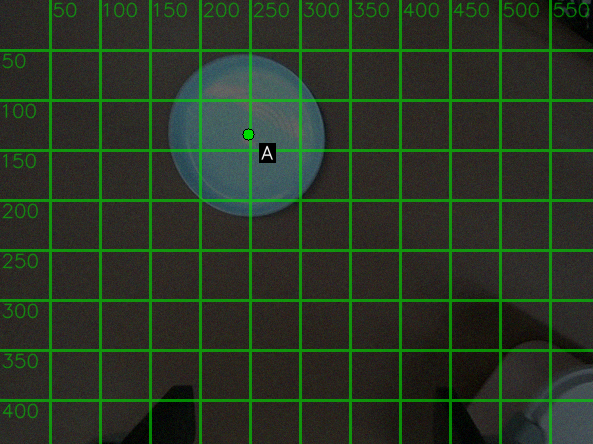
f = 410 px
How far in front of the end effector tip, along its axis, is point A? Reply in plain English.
To be level with point A, the gripper must still advance 34.6 cm.

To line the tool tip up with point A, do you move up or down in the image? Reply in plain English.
From the wrist cam's viewpoint, getting the tool on point A means going up.

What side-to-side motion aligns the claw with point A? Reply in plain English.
Relative to the jaws, the side-to-side position of point A is 10.1 cm to the left.

